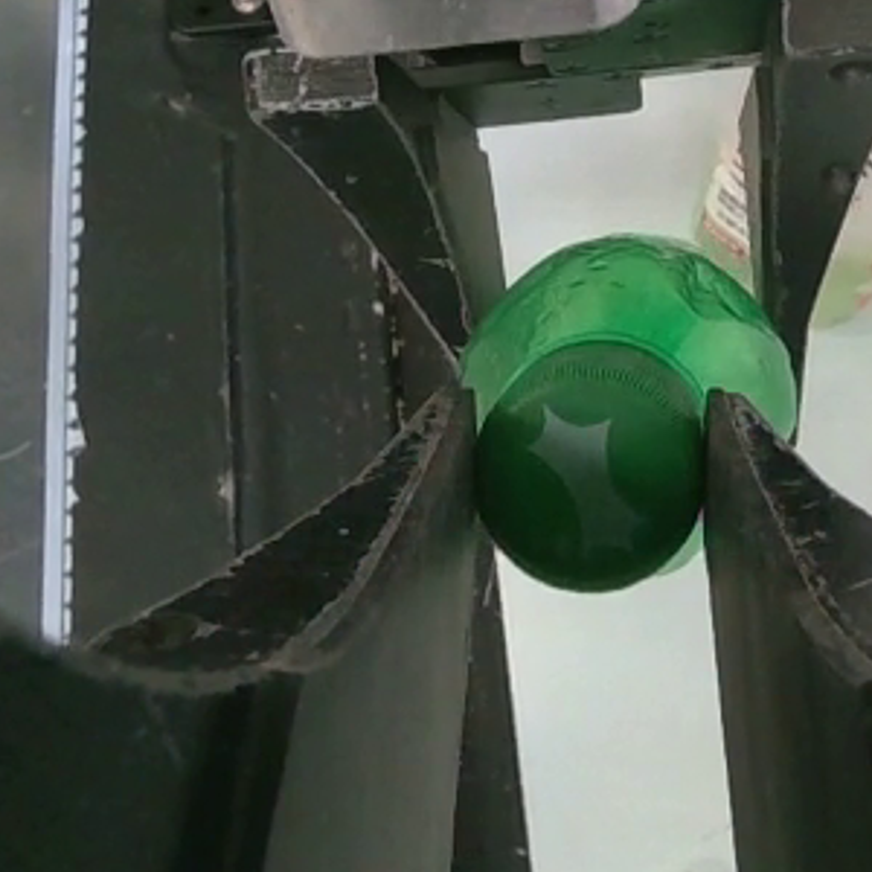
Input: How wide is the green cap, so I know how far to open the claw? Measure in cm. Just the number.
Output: 2.2
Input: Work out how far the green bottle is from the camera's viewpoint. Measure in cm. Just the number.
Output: 14.4
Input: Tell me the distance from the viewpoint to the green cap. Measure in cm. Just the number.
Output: 13.8
